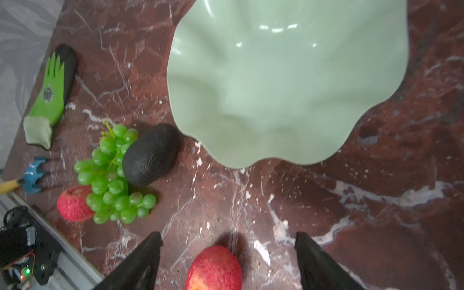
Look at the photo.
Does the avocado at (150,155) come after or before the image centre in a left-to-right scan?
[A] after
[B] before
[B] before
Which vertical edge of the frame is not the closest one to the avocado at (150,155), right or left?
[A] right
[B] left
[A] right
